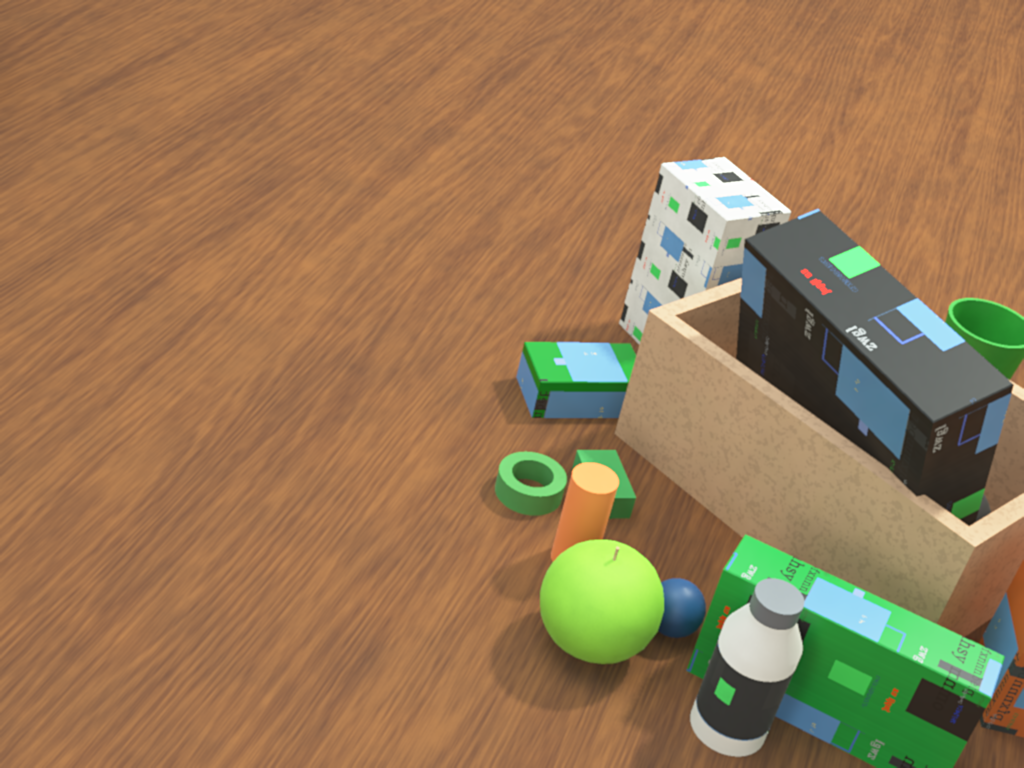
Given pixel (999, 501) and the box @ (870, 360), return the one closer to the camera.

the box @ (870, 360)

Given pixel (1018, 376) and pixel (761, 174), return the one closer to the camera.

pixel (1018, 376)

Given pixel (785, 612) and pixel (835, 230), return the one closer to the camera.

pixel (785, 612)

Given pixel (730, 583) and pixel (590, 395), return the one closer to the camera.

pixel (730, 583)

So how far is the box @ (870, 360) from pixel (590, 395)?

271 millimetres

Find the real distance, not the image one, between pixel (730, 583) and pixel (1018, 376).

573 millimetres

In the actual world, pixel (761, 174) is how far from pixel (999, 501)?

595 millimetres

